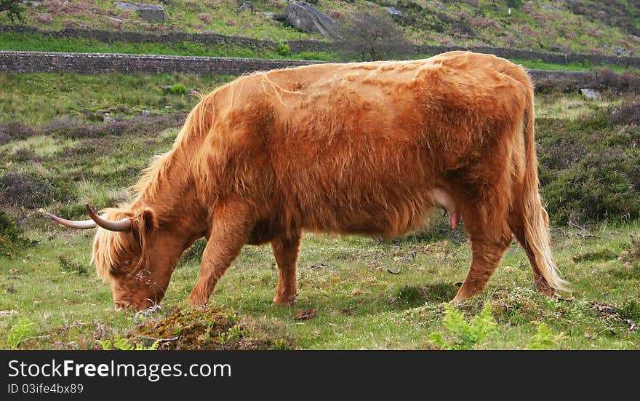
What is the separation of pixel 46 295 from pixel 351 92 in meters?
4.88

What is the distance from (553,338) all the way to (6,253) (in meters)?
9.30

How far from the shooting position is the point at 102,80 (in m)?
36.2

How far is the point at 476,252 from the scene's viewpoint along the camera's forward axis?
6770 mm

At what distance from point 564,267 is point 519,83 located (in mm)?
2799

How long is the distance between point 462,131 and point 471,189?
0.59 m

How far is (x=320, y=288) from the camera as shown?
859 cm

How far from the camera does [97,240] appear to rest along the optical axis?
7023mm

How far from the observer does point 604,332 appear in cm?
543

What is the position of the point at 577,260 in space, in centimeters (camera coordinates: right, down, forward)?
(331, 77, 869)

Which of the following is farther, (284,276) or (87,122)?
(87,122)

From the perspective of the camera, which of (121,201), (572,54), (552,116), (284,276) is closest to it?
(284,276)

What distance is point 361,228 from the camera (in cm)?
684

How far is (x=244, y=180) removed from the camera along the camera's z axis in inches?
259

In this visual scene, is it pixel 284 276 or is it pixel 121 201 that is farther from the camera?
pixel 121 201

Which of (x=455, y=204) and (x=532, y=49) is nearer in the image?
(x=455, y=204)

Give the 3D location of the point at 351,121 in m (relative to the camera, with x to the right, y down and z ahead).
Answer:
(0.30, -0.75, 6.45)

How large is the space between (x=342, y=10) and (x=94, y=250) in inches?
2391

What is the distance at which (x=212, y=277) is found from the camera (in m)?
6.64

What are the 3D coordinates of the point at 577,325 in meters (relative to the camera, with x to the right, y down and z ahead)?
(2.12, 1.03, 5.57)
